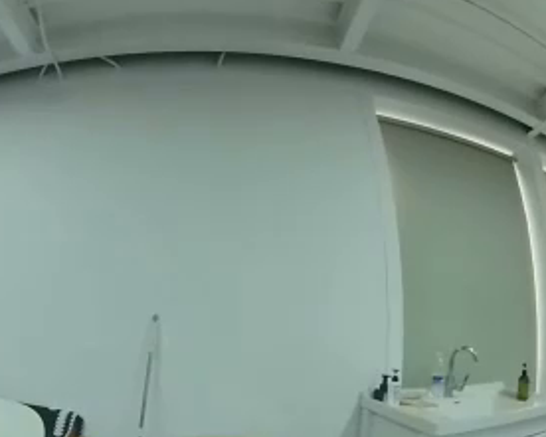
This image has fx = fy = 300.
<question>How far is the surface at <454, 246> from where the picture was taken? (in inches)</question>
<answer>72.2 in.</answer>
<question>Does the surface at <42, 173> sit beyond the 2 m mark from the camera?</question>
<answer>No.</answer>
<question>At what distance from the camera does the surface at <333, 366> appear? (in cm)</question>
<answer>126.5 cm.</answer>
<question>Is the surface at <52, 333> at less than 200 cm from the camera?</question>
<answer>Yes.</answer>
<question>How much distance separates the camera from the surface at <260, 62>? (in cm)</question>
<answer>183.0 cm.</answer>
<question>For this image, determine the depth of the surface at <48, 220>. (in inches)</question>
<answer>47.4 in.</answer>
